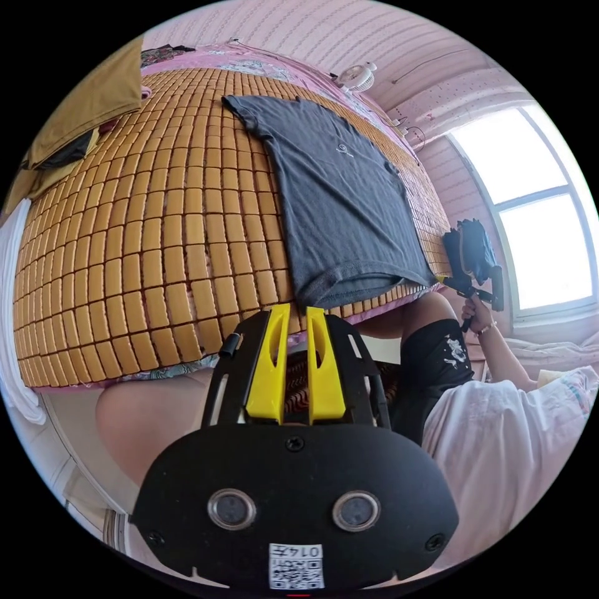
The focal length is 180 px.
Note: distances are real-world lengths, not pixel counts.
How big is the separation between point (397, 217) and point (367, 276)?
25.5 centimetres

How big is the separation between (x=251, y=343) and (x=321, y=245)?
0.198 metres

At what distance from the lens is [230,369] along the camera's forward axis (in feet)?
0.244

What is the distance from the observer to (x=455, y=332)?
1.138 ft

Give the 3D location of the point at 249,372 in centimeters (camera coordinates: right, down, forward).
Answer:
(-2.3, 3.0, 7.4)

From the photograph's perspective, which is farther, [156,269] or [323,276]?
[323,276]

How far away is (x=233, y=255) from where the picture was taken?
0.603ft

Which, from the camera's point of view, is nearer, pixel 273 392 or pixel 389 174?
pixel 273 392

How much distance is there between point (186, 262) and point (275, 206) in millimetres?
142

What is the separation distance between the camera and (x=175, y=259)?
150 millimetres

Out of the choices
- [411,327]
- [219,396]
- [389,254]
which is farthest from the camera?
[411,327]

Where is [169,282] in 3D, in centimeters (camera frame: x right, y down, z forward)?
(-13.1, -2.2, 14.6)

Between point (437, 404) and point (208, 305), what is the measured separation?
38.6cm

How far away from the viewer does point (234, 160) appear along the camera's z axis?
192mm

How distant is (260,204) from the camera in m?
0.211

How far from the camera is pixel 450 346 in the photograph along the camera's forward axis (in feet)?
1.053

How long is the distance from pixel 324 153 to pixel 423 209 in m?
0.541

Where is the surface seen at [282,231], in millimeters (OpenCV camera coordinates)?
(-24, -99, 223)

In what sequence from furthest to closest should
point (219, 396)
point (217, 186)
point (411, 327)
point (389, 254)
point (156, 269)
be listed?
point (411, 327) > point (389, 254) > point (217, 186) > point (156, 269) > point (219, 396)

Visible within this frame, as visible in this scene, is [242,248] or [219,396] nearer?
[219,396]

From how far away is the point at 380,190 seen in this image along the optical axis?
37.9 centimetres

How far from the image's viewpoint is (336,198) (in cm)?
27.9

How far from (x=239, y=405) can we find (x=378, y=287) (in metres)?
0.300
